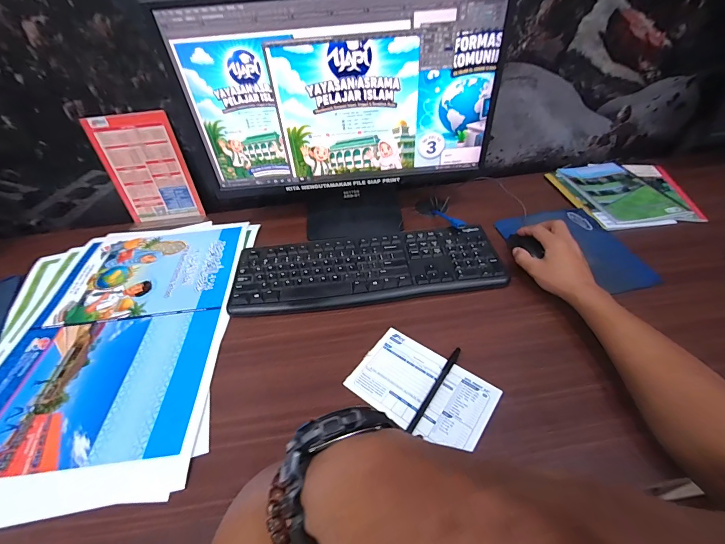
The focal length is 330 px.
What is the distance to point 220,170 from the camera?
594mm

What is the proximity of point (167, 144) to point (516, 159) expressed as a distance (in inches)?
29.53

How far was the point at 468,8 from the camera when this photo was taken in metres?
0.458

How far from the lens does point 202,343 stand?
480mm

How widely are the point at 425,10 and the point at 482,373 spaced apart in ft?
1.633

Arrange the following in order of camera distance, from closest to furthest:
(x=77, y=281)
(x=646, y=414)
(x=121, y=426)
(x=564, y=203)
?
(x=646, y=414) < (x=121, y=426) < (x=77, y=281) < (x=564, y=203)

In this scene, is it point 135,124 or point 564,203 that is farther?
point 564,203

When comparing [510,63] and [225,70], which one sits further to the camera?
[510,63]

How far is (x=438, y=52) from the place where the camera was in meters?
0.492

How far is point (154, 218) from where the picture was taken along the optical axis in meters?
0.726

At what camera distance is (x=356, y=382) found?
422 millimetres

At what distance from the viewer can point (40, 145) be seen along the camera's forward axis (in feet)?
2.049

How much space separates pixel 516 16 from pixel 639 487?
2.325 feet

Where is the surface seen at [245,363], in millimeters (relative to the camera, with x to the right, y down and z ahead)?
(-162, 127, 458)

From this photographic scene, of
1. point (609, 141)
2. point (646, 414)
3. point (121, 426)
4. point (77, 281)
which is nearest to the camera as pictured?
point (646, 414)

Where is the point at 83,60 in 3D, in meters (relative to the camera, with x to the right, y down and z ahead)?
(-0.458, -0.348, 0.544)

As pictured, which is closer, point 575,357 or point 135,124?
point 575,357

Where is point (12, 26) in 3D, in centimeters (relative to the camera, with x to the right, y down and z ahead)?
(-53.4, -37.5, 50.6)

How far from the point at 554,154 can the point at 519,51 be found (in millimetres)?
264

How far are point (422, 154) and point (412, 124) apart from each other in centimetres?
5.9

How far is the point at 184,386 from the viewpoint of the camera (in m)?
0.430

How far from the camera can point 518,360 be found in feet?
1.445

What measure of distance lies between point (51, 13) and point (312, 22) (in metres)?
0.405
